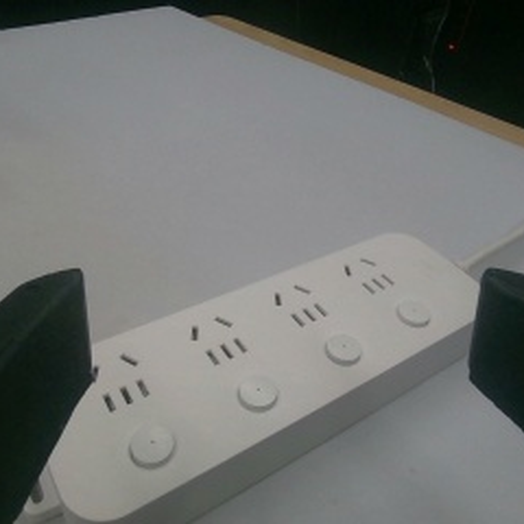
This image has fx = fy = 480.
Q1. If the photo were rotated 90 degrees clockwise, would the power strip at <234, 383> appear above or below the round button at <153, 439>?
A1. Below

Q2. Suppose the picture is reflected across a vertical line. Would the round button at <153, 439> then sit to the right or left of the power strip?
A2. Right

